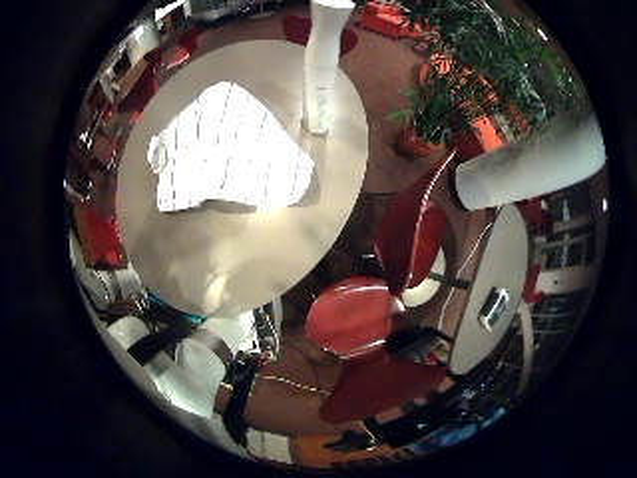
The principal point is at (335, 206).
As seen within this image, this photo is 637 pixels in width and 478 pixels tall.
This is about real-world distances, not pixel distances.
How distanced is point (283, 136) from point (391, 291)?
1.503 feet

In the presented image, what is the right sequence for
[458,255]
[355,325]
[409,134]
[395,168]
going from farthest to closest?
[458,255] > [395,168] > [409,134] > [355,325]

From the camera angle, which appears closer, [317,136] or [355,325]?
[317,136]

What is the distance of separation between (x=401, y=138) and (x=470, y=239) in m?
1.739

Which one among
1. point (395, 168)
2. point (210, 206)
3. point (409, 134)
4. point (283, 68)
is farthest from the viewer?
point (395, 168)

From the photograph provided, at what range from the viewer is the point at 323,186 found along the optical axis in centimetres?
30.7

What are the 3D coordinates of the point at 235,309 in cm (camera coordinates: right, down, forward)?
(-21.1, 22.4, 22.3)

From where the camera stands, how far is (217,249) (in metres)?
0.241

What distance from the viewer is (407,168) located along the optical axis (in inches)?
52.53

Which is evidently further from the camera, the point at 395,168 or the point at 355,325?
the point at 395,168

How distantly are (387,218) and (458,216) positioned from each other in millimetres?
1730

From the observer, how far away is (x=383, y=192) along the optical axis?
1.233 meters

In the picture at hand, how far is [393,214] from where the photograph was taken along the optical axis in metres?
0.518

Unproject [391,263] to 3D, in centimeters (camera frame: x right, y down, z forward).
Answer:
(15.3, 18.4, 40.3)

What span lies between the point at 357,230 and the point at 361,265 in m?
0.279

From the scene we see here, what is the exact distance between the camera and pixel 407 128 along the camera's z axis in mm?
1080

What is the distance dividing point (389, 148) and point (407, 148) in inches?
7.27

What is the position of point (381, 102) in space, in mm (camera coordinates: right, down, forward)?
(467, -1077, 1435)

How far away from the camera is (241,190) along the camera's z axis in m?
0.239

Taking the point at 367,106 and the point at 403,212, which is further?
the point at 367,106

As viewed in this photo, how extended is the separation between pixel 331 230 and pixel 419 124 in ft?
3.451

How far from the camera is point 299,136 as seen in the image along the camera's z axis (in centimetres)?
31.9

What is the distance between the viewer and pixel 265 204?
277 millimetres
